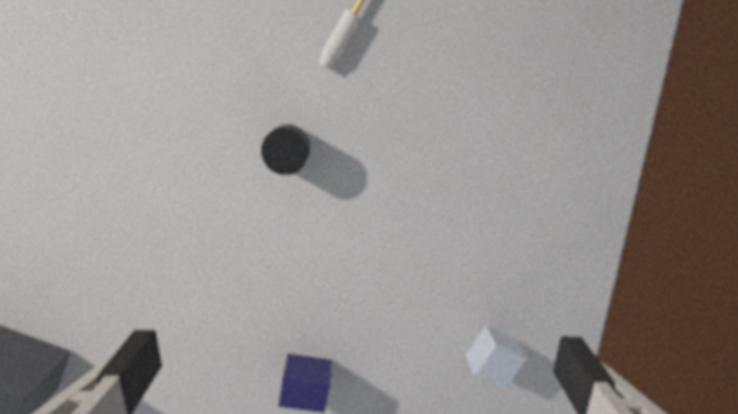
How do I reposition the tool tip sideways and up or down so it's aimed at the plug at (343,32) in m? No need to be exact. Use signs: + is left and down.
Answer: (+0.01, -0.08)
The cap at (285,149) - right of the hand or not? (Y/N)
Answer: N
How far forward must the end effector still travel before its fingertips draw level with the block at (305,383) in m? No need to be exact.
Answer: 0.18
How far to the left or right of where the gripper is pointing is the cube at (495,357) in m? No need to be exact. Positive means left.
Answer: -0.10
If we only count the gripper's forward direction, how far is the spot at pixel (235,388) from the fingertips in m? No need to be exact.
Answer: 0.22
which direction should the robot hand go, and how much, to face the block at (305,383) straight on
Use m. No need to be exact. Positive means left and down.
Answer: (+0.04, +0.15)
